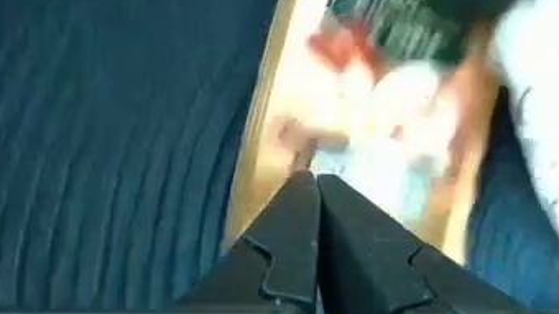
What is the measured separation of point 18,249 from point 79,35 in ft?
0.147

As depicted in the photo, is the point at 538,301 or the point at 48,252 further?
the point at 538,301

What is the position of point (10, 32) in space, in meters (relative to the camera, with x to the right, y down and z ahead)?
(-0.055, -0.025, 0.105)

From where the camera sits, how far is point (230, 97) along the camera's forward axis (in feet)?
0.401

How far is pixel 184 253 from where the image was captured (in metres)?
0.117

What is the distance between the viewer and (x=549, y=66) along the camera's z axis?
136 mm

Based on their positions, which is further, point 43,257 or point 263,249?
point 43,257

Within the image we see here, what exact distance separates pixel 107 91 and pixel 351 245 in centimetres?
6.4

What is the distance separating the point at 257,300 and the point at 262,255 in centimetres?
1.1

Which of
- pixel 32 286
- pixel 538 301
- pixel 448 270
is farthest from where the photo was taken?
pixel 538 301

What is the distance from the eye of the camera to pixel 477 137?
0.129 meters

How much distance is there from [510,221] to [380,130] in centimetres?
5.6

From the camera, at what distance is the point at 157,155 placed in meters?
0.116

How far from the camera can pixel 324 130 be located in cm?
11.2

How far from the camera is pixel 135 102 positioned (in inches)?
4.50

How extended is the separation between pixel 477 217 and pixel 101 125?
0.317 ft

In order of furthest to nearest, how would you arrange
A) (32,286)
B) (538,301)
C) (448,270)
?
1. (538,301)
2. (32,286)
3. (448,270)

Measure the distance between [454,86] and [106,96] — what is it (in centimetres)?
7.9

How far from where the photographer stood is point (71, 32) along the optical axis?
0.110 meters

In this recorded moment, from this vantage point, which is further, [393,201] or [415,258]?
[393,201]

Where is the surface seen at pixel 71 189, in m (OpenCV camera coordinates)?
(-0.042, 0.007, 0.109)

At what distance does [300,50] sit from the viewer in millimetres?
110

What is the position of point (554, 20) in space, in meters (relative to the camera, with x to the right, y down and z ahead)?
(0.074, -0.037, 0.140)
